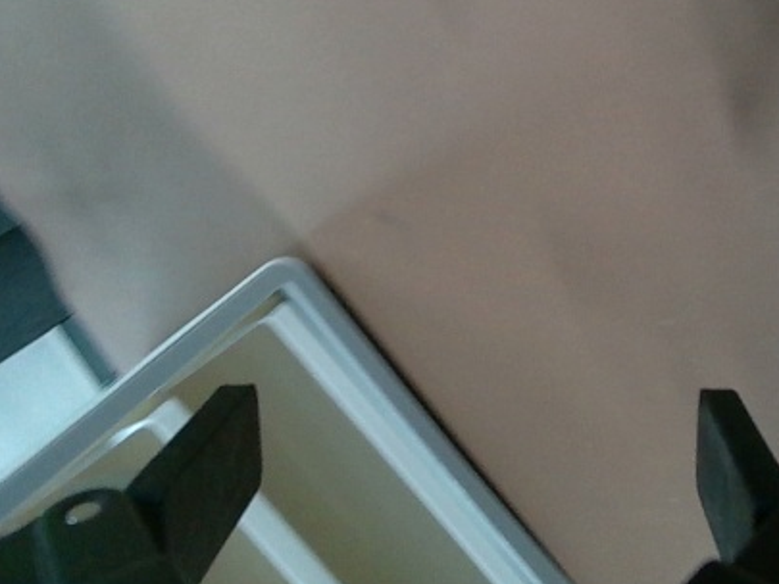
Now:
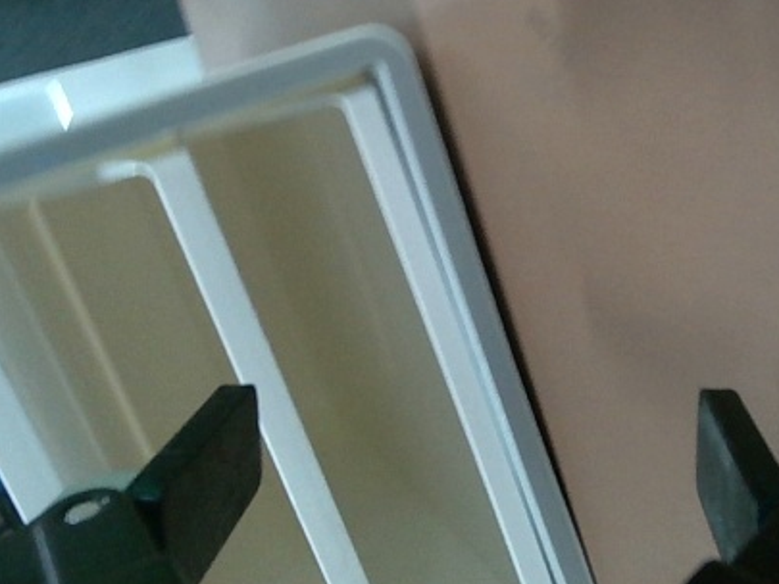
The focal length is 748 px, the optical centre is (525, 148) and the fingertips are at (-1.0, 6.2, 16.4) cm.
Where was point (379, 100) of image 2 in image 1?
[294, 308]
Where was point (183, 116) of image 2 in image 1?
[162, 375]
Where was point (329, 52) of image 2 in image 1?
[249, 289]
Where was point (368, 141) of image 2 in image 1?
[297, 338]
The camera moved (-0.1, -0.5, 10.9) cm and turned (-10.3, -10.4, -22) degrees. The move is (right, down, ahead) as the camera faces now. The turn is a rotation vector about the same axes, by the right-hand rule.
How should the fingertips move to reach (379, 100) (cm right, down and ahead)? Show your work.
In image 1: (294, 308)
Lens distortion: small
Corrected for the turn = (294, 308) rotated by (10.3, 10.4, 22) degrees = (420, 103)
Shift in x = 420 − 379 = 41 px
Pixels from centre = 420 − 525 = -105 px
Depth = (focal length × move right − pixels from centre × move ahead) / shift = (748 × (-0.1) − (-105) × 10.9) / 41 = (-74.8 − (-1144.5)) / 41 = 1069.7 / 41 = 26.1 cm
Right of the camera = (x − centre x) × depth / focal length = (379 − 525) × 26.1 / 748 = -5.1 cm
Down from the camera = (y − centre y) × depth / focal length = (100 − 148) × 26.1 / 748 = -1.7 cm
From the fingertips = (right, down, depth) − fingertips = (-5.1, -1.7, 26.1) − (-1.0, 6.2, 16.4) = (-4.1, -7.9, 9.7) cm
Between the fingers? no
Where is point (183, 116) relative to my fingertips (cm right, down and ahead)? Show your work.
In image 1: (162, 375)
Lens distortion: small
Corrected for the turn = (162, 375) rotated by (10.3, 10.4, 22) degrees = (293, 114)
Shift in x = 293 − 183 = 110 px
Pixels from centre = 293 − 525 = -232 px
Depth = (focal length × move right − pixels from centre × move ahead) / shift = (748 × (-0.1) − (-232) × 10.9) / 110 = (-74.8 − (-2528.8)) / 110 = 2454 / 110 = 22.3 cm
Right of the camera = (x − centre x) × depth / focal length = (183 − 525) × 22.3 / 748 = -10.2 cm
Down from the camera = (y − centre y) × depth / focal length = (116 − 148) × 22.3 / 748 = -1.0 cm
From the fingertips = (right, down, depth) − fingertips = (-10.2, -1.0, 22.3) − (-1.0, 6.2, 16.4) = (-9.2, -7.2, 5.9) cm
Between the fingers? no
